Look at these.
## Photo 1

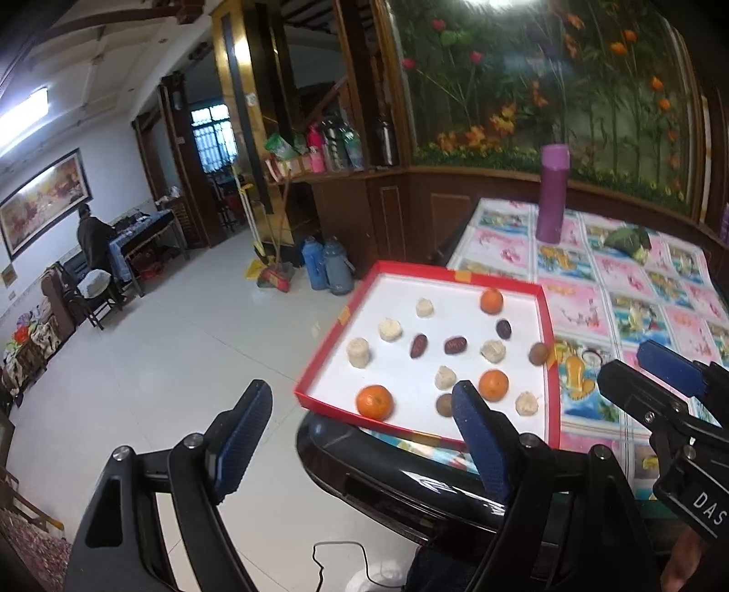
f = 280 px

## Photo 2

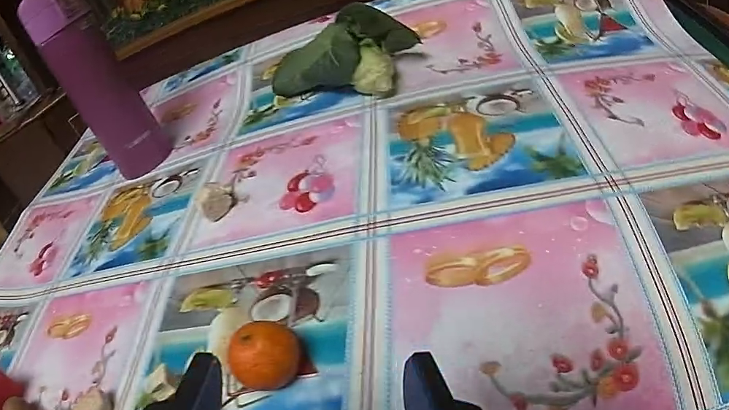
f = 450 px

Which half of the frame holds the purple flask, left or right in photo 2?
left
